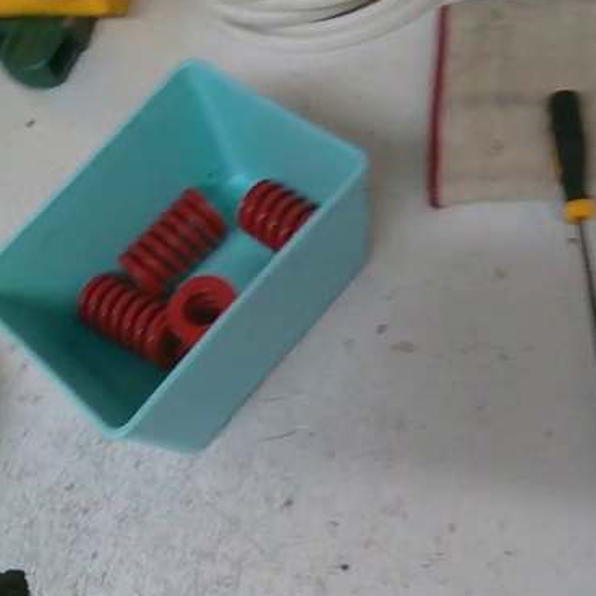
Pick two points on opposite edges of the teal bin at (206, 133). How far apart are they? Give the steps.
Actual span ≈ 12.1 cm
Opposite edges: (94, 156), (291, 348)
Span in pixels = √((291 - 94)² + (348 - 156)²) = 275 px
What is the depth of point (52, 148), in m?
0.376
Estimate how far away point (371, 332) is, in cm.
29.4
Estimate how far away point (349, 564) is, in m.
0.261
